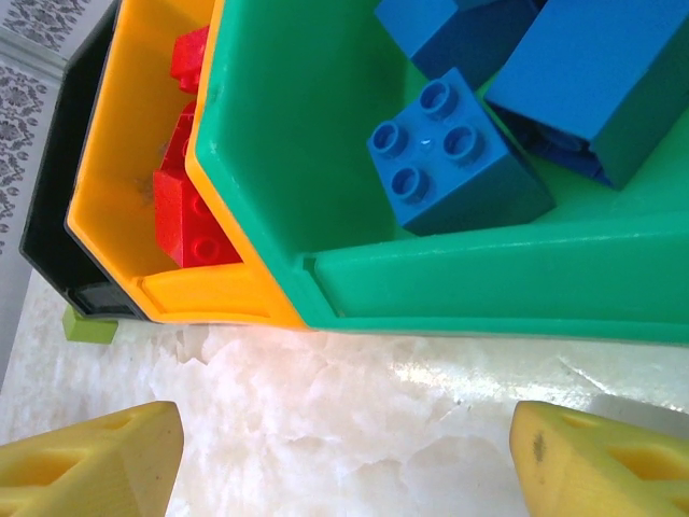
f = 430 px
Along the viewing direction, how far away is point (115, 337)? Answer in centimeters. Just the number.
33.8
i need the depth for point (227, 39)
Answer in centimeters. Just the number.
11.4
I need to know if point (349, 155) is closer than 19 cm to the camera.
yes
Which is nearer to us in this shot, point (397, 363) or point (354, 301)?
point (354, 301)
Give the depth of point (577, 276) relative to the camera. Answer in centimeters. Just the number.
7.9
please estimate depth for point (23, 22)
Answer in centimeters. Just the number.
61.5
